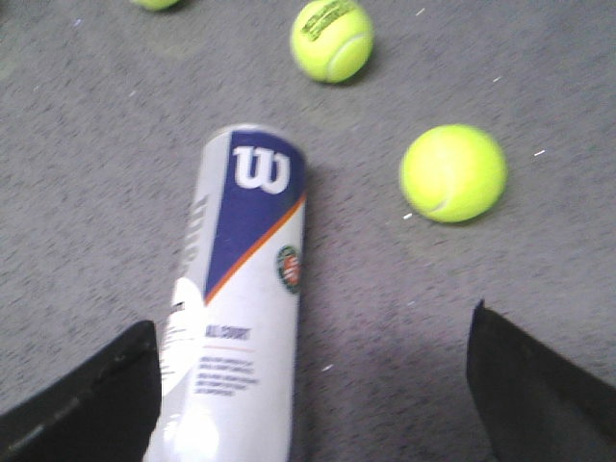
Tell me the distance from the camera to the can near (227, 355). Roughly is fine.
24 cm
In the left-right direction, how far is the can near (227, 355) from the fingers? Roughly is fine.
left 4 cm
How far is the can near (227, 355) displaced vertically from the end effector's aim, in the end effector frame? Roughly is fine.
down 8 cm
